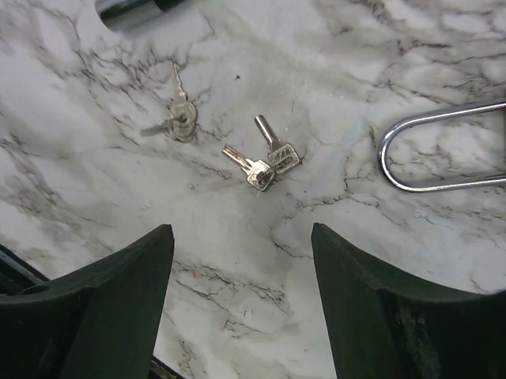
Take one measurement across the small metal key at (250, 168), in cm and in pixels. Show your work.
Real size ≈ 4.0 cm
Edges: (223, 148), (270, 183)
Apparent size = √((270 − 223)² + (183 − 148)²) = 59 px
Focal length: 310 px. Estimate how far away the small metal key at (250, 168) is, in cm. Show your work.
Distance from the camera = focal length × real size / apparent size = 310 × 4.0 / 59 = 21.0 cm
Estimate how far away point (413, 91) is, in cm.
18.0
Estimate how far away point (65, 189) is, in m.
0.255
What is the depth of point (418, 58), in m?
0.176
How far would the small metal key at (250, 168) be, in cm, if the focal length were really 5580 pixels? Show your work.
Distance from the camera = focal length × real size / apparent size = 5580 × 4.0 / 59 = 378.3 cm
